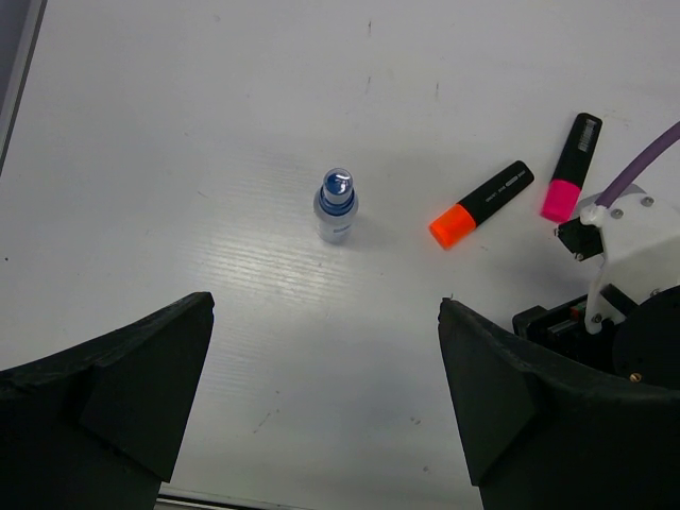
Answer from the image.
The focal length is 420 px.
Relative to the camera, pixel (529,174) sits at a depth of 36.7 centimetres.
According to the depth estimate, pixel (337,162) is 37.2 centimetres from the camera.
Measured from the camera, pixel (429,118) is 38.1 centimetres away.
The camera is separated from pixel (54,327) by 34.6 centimetres.
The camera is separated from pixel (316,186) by 36.9 centimetres.
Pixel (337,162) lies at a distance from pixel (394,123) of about 6.4 centimetres.
